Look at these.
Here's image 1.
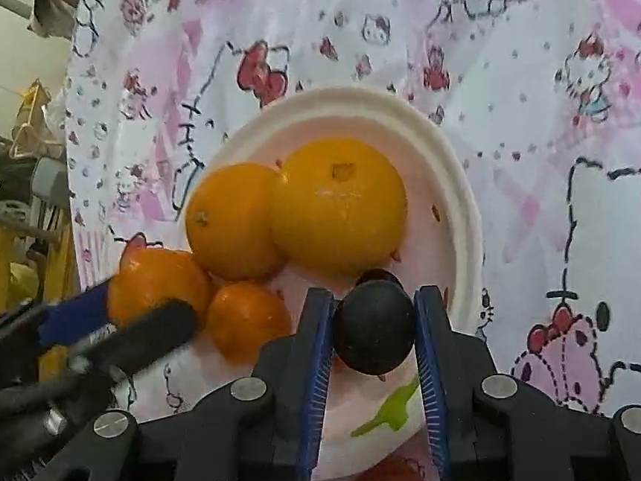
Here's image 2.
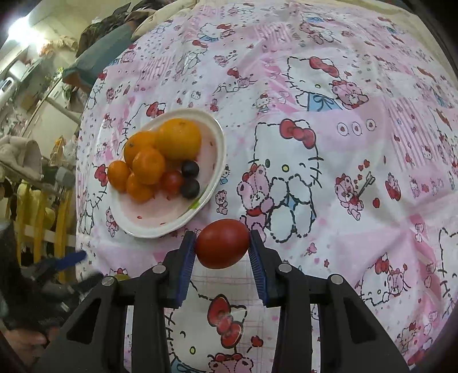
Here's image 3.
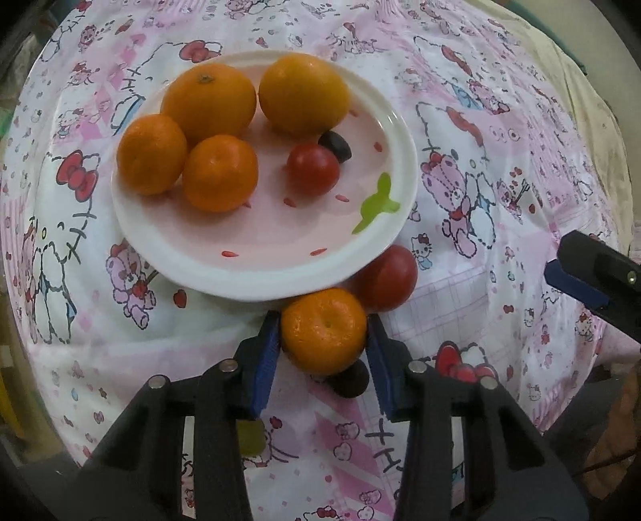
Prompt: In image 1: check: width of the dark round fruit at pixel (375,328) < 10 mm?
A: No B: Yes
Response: A: No

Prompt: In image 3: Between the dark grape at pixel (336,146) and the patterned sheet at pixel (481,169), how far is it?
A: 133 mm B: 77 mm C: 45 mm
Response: A: 133 mm

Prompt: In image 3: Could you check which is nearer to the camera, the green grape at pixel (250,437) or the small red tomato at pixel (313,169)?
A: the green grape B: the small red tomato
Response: A: the green grape

